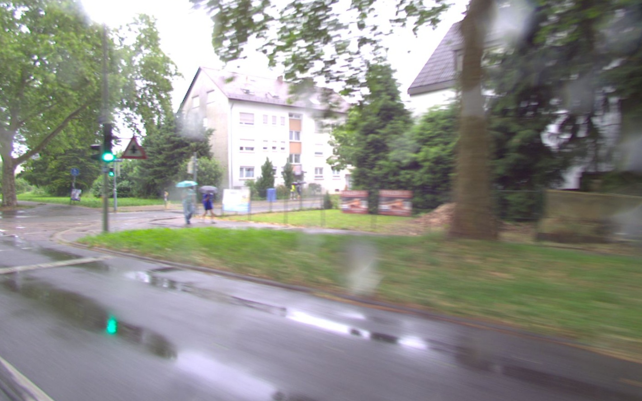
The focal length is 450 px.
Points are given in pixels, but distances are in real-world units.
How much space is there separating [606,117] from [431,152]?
7.01 meters

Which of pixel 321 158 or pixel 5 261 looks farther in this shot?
pixel 321 158

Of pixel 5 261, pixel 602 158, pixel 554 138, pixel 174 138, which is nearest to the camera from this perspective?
pixel 5 261

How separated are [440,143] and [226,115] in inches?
1183

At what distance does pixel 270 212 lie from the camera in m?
27.1

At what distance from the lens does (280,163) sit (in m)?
50.8

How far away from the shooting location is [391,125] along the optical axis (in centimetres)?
2423

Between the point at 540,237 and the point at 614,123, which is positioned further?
the point at 614,123

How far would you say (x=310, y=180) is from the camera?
5382cm

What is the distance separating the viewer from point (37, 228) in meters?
18.6

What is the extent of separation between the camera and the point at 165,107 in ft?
114

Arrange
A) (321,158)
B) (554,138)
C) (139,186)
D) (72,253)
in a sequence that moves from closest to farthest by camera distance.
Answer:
1. (72,253)
2. (554,138)
3. (139,186)
4. (321,158)

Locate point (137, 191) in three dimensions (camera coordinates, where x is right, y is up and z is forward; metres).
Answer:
(-20.44, 1.05, 49.66)

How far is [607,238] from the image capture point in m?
12.6

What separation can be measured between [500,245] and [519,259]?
2.42 feet

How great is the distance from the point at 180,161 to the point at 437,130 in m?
28.8

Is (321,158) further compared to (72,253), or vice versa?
(321,158)

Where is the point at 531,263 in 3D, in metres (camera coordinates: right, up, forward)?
(3.37, -0.97, 7.32)

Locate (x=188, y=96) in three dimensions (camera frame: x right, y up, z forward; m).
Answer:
(-15.83, 12.06, 52.96)

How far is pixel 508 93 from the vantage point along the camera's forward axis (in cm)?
1913

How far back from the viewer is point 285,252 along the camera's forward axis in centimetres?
932

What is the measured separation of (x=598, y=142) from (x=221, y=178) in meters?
29.4

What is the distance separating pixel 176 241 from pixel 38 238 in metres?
7.02
